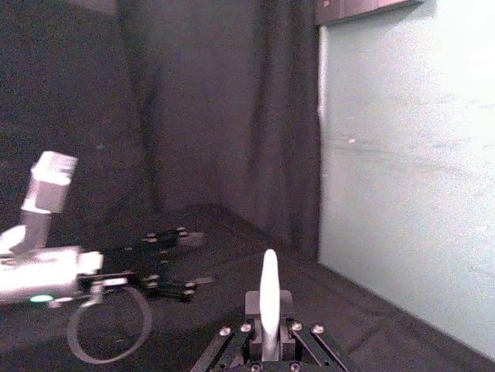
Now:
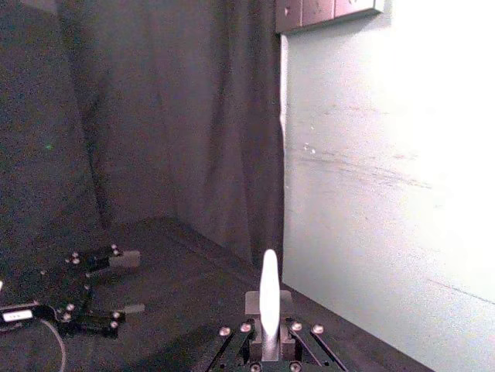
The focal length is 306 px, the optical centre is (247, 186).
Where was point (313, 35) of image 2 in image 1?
[354, 26]
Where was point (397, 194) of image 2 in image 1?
[437, 182]
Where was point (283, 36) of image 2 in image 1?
[322, 27]
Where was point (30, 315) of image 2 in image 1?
[125, 282]
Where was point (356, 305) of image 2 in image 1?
[392, 289]
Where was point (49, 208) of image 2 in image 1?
[112, 195]
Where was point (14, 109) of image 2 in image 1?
[83, 108]
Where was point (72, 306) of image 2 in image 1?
[156, 276]
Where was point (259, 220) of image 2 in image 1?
[298, 206]
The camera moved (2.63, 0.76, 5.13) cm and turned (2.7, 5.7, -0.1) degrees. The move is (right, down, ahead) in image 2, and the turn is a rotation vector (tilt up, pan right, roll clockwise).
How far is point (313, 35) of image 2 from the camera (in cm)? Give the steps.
Same point in image 1: (354, 26)
Lens distortion: small
Without the rotation = (354, 26) rotated by (-2.7, -5.7, 0.1) degrees = (319, 48)
Shift in y = 48 - 35 = 13 px
Pixels from centre = 48 - 186 = -138 px
Depth = (focal length · move down - pixels from centre · move ahead) / shift = (306 · 0.76 - (-138) · 5.13) / 13 = (232.56 - (-707.94)) / 13 = 940.5 / 13 = 72.3 cm
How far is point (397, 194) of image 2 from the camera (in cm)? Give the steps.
Same point in image 1: (437, 182)
Lens distortion: small
Without the rotation = (437, 182) rotated by (-2.7, -5.7, 0.1) degrees = (397, 197)
Shift in y = 197 - 194 = 3 px, too small to triangulate
Depth by eye ≈ 64.3 cm
